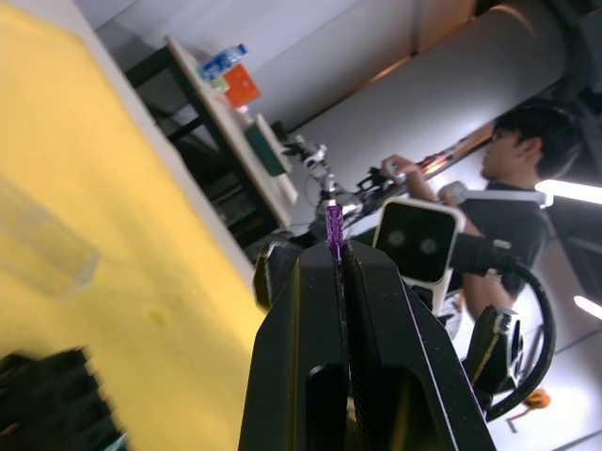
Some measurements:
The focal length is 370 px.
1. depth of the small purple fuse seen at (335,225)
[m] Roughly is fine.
0.10 meters.
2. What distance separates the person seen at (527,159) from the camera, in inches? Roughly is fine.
38 inches.
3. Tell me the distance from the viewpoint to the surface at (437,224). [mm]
217 millimeters.
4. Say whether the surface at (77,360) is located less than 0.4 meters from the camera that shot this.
Yes.
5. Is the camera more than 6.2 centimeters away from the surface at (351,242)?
Yes.
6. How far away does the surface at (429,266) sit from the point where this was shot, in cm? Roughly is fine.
21 centimeters.
